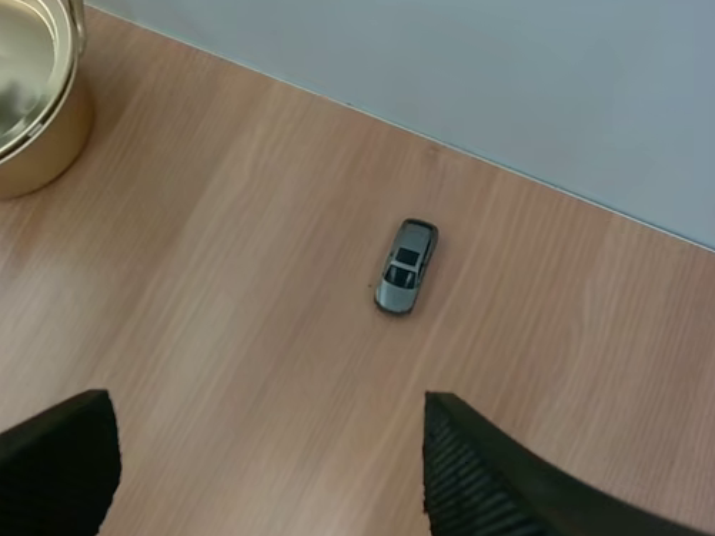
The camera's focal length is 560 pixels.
Would you say the spot at pixel (594, 402) is behind the spot at pixel (651, 81), depth-wise, from the camera's view?
yes
Would you say the spot at pixel (64, 432) is behind the spot at pixel (250, 462), depth-wise, from the camera's view?
no
From the camera, how far is the spot at pixel (93, 240)?
Roughly 39.3cm.
So how far away from us is the spot at pixel (324, 53) in this picture?
Its depth is about 37.1cm.
Camera distance of the spot at pixel (567, 434)?
34.4cm, roughly.
how far is the spot at pixel (594, 402) from the spot at pixel (567, 434) in real life
About 2.6cm apart.
